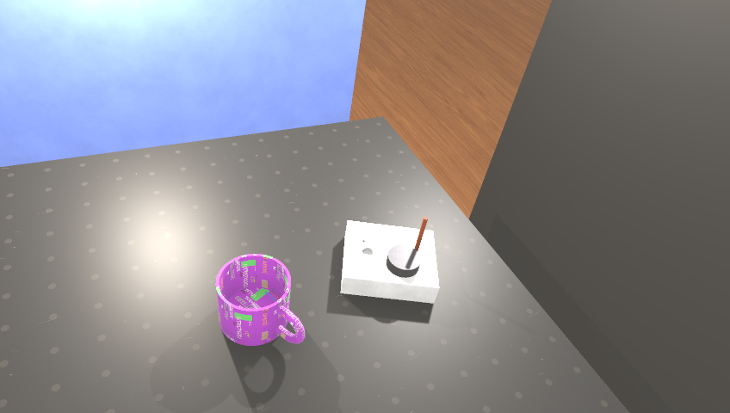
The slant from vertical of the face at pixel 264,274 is 0°.
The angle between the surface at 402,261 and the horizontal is 0°.
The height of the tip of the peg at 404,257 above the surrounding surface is 1.5 centimeters.
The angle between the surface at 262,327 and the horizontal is 90°.
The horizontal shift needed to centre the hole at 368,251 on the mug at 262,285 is 16.3 centimeters.
